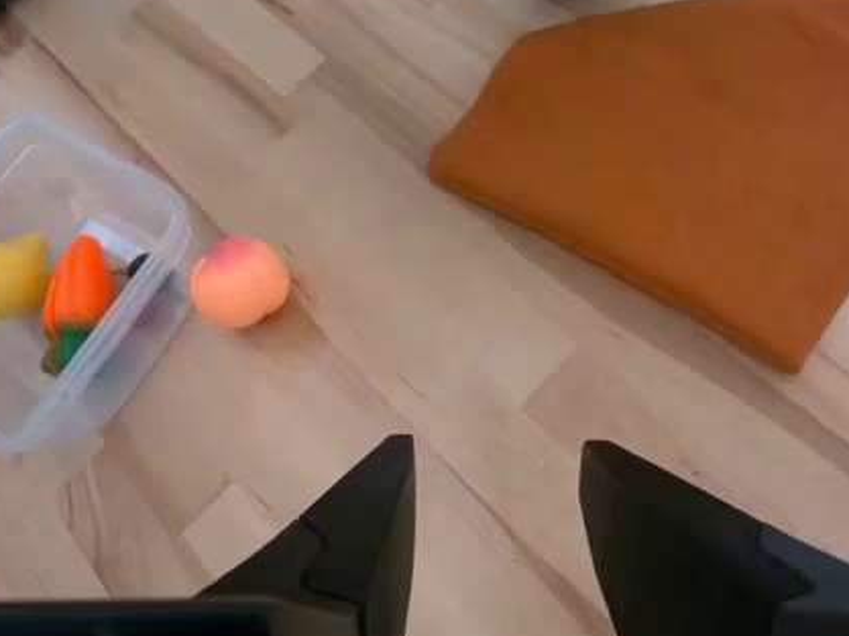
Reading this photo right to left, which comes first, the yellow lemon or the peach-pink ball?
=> the peach-pink ball
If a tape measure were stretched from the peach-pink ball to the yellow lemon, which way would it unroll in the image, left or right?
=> left
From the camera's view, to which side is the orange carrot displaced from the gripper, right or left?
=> left
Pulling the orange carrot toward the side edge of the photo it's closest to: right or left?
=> left
